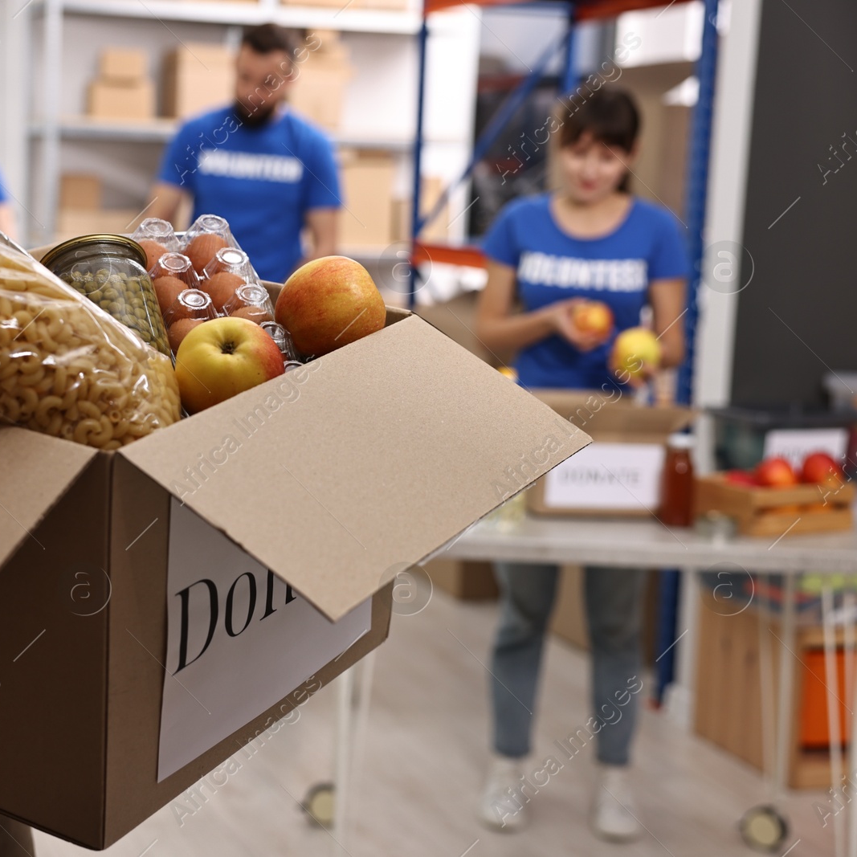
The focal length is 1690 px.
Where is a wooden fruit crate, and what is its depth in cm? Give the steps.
Location: (776, 507)
Edges: (692, 500), (850, 513)
Size in the image = √((850 − 692)² + (513 − 500)²) = 159 px
True size ≈ 28.7 cm
Distance from the camera = focal length × true size / size in the image = 1690 × 28.7 / 159 = 305.1 cm
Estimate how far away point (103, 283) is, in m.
1.635
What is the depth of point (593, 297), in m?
3.394
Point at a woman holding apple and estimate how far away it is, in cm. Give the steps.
Location: (569, 343)
Edges: (595, 831), (605, 86)
Size in the image = √((605 − 595)² + (831 − 86)²) = 745 px
True size ≈ 148.3 cm
Distance from the camera = focal length × true size / size in the image = 1690 × 148.3 / 745 = 336.4 cm
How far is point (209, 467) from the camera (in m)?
1.476
